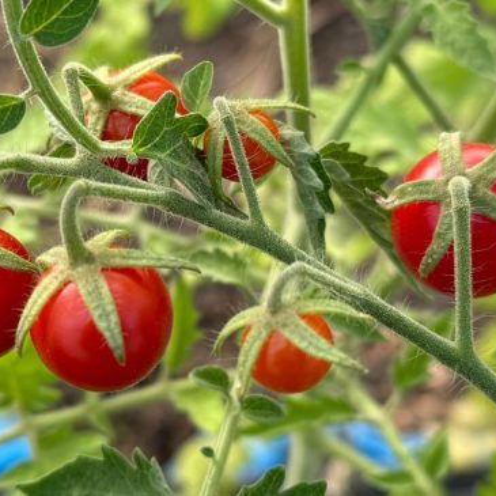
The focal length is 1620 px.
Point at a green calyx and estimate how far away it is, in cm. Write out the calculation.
Position in the image: (90, 283)
Edge pixels: (21, 315), (175, 257)
Size in pixels = √((175 − 21)² + (315 − 257)²) = 165 px
Physical size ≈ 2.6 cm
Distance from the camera = focal length × physical size ÷ size in pixels = 1620 × 2.6 ÷ 165 = 25.5 cm
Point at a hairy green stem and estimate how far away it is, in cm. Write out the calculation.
Position in the image: (462, 264)
Edge pixels: (459, 175), (465, 355)
Size in pixels = √((465 − 459)² + (355 − 175)²) = 180 px
Physical size ≈ 2.8 cm
Distance from the camera = focal length × physical size ÷ size in pixels = 1620 × 2.8 ÷ 180 = 25.2 cm
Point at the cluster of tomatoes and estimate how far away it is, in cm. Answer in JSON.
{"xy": [146, 290], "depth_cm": 25.8}
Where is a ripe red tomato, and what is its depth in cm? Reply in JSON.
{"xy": [487, 233], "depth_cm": 27.0}
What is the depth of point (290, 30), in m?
0.306
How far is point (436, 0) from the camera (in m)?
0.317
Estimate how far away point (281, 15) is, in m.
0.305
